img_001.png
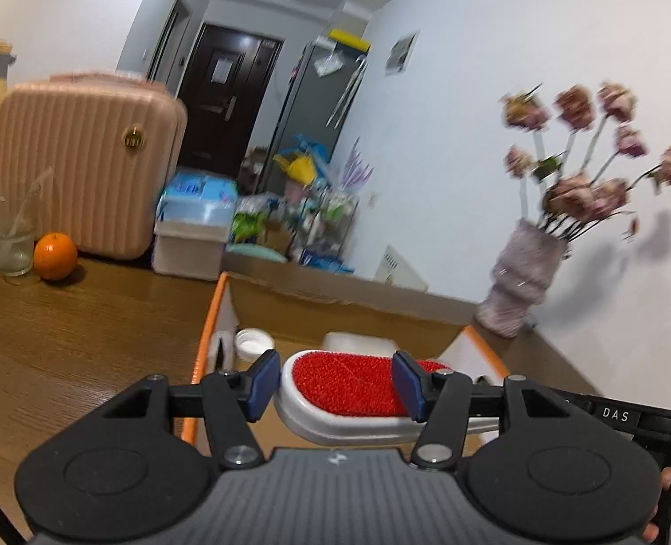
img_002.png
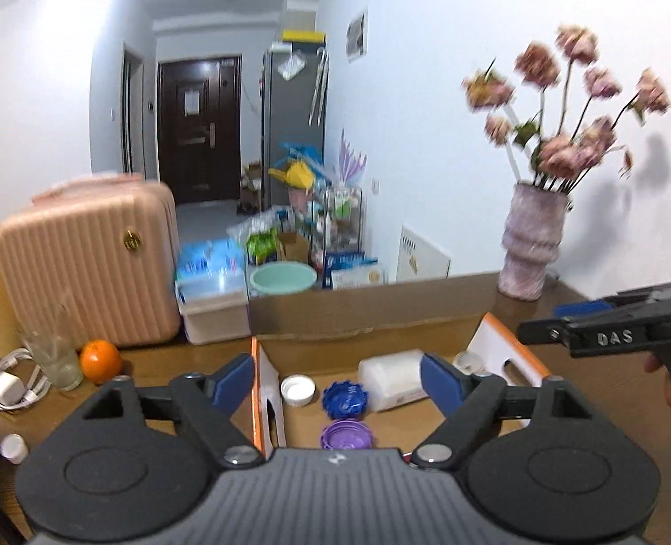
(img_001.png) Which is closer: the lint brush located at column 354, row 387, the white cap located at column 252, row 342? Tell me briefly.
I'd say the lint brush.
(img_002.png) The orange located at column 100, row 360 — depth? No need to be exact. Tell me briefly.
Roughly 0.35m from the viewpoint.
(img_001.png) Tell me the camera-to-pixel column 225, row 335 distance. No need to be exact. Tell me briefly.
I'd estimate 0.30m.
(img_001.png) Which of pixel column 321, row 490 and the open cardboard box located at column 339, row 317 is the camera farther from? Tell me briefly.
The open cardboard box located at column 339, row 317 is more distant.
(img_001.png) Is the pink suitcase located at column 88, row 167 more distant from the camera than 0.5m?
nope
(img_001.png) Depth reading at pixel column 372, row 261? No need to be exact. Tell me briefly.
That's 1.77m.
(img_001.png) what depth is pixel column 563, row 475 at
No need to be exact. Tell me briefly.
Close to 0.04m.
